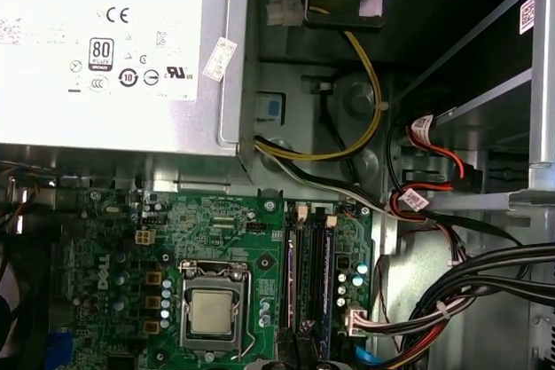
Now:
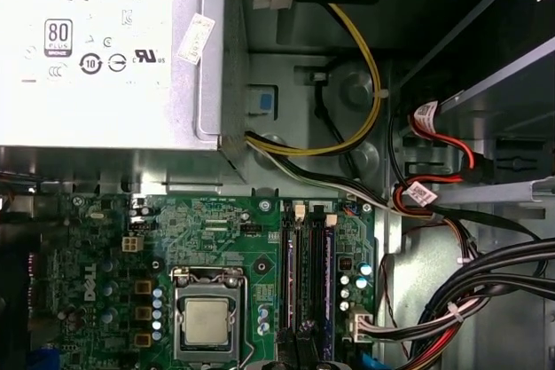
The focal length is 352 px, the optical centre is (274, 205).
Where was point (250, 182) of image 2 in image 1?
[256, 183]
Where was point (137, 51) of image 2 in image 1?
[169, 68]
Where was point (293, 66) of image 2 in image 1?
[301, 76]
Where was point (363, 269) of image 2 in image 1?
[359, 268]
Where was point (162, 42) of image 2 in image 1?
[191, 61]
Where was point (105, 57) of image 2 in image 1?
[141, 72]
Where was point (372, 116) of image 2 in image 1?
[373, 127]
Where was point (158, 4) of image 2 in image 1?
[188, 28]
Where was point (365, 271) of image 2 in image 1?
[362, 271]
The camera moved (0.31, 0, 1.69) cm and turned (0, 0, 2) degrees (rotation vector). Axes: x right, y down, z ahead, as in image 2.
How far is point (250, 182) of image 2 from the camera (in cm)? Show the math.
Match in image 1: (256, 183)
Lens distortion: small
Without the rotation = (256, 183) rotated by (0, 0, -2) degrees = (255, 184)
Disparity in x = 255 − 250 = 5 px, too small to triangulate
Depth ≈ 26.0 cm
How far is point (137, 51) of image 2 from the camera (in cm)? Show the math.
Match in image 1: (169, 68)
Lens distortion: small
Without the rotation = (169, 68) rotated by (0, 0, -2) degrees = (164, 72)
Disparity in x = 164 − 137 = 27 px
Pixels from centre = 164 − 274 = -110 px
Depth = (focal length × move right − pixels from centre × move ahead) / disparity = (352 × 0.31 − (-110) × 1.69) / 27 = (109.12 − (-185.9)) / 27 = 295.02 / 27 = 10.9 cm
